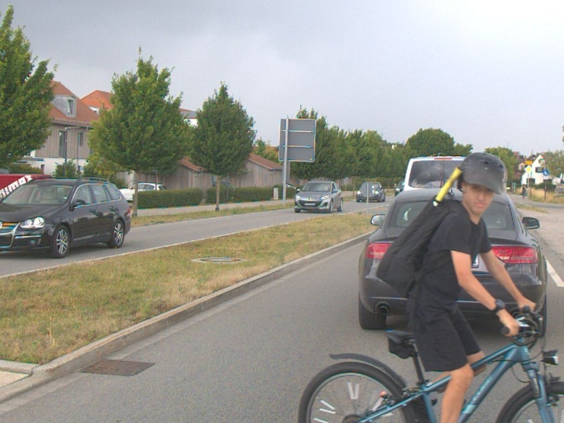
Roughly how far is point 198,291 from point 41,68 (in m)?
18.0

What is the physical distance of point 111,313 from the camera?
9133 mm

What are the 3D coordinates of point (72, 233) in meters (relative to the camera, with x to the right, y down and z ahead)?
(-4.03, 0.40, 16.69)

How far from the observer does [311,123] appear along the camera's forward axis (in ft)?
198

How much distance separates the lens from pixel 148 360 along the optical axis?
768 centimetres

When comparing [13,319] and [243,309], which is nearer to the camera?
[13,319]

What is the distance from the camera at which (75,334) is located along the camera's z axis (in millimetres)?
8084

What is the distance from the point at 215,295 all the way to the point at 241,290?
93 centimetres

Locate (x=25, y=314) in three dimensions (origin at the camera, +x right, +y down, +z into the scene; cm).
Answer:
(-270, 103, 912)

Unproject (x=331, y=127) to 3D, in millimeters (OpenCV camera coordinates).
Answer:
(4173, -6751, 73648)

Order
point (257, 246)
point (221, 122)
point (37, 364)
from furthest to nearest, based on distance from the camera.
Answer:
1. point (221, 122)
2. point (257, 246)
3. point (37, 364)

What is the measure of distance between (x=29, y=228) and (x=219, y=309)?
6878mm

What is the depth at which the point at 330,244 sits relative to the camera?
61.3ft

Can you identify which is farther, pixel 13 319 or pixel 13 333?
pixel 13 319

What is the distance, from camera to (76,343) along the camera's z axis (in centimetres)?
771

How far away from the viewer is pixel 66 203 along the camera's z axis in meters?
16.9

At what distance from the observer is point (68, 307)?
970 cm

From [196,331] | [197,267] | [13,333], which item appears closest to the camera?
[13,333]

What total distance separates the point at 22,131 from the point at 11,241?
11.1 metres

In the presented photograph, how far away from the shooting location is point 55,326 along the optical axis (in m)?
8.19

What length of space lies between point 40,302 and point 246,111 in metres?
40.8

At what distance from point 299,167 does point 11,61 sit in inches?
1821

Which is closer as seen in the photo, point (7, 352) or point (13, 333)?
point (7, 352)
